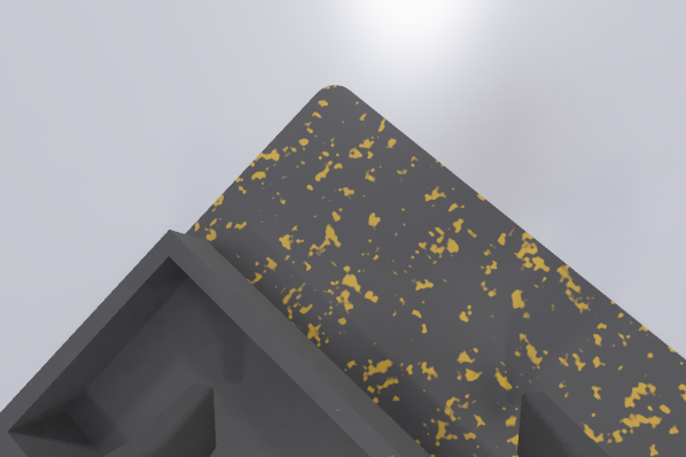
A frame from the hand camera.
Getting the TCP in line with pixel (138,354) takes 3.7 inches left and 0.4 inches up.
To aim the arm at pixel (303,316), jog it 1.0 inches left and 1.0 inches up.
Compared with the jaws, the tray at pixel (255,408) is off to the left.
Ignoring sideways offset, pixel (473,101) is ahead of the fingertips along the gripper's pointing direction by 2.1 inches.
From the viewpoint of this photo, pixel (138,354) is 5.5 inches away.
